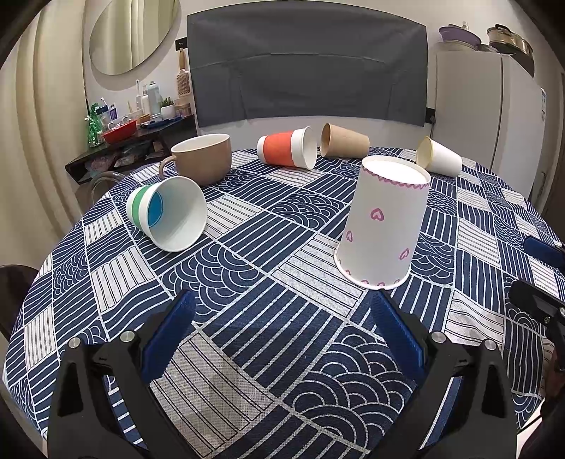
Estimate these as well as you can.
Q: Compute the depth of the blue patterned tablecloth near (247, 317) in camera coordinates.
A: 15.1 centimetres
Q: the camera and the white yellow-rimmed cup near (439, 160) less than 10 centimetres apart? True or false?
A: false
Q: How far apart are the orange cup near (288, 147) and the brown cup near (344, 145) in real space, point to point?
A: 12.0 centimetres
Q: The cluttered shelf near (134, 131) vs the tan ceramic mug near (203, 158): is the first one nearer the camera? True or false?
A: false
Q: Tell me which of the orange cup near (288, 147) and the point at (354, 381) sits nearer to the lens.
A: the point at (354, 381)
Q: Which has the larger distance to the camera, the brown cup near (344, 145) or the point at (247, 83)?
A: the point at (247, 83)
